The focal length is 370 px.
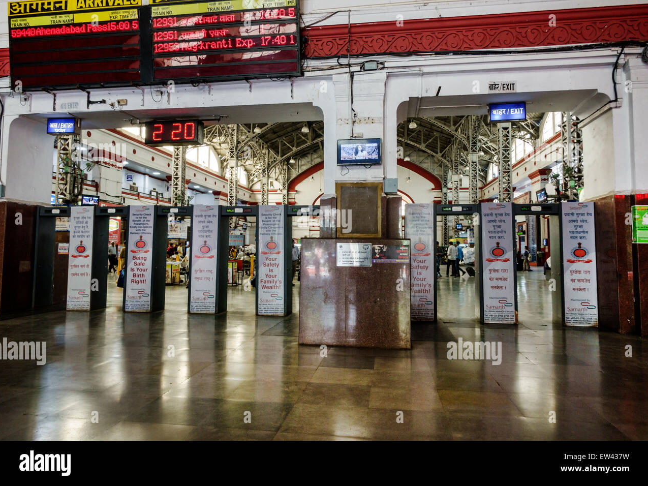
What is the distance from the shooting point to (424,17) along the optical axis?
675 centimetres

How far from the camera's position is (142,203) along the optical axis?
2281cm

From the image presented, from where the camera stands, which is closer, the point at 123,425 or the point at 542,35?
the point at 123,425

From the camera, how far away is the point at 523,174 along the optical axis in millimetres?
22523

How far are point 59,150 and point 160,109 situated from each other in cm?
797

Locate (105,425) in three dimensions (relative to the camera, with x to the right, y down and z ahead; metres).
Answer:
(-1.65, 1.38, 2.80)

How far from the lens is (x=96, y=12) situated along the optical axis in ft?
23.1

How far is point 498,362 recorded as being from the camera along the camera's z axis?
14.9 ft

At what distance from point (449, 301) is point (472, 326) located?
3.20 meters

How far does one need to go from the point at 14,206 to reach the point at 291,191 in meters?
28.1

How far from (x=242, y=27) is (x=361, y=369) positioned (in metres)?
6.11

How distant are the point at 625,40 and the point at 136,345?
30.4 ft

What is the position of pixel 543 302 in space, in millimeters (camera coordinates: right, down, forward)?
(5674, 1547, 9582)

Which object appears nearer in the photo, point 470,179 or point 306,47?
point 306,47

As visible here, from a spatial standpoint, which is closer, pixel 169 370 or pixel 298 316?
pixel 169 370

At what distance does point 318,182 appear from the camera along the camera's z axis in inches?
1373

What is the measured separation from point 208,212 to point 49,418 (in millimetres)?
5552

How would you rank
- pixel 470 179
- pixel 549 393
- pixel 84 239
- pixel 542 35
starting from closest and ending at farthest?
1. pixel 549 393
2. pixel 542 35
3. pixel 84 239
4. pixel 470 179

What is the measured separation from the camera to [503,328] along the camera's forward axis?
6669 mm

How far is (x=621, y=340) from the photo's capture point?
5.73 meters

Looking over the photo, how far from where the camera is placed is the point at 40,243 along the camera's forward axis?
333 inches

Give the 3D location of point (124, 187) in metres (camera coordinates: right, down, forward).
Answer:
(-11.34, -3.13, 21.02)

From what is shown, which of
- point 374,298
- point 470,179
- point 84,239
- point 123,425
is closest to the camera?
point 123,425
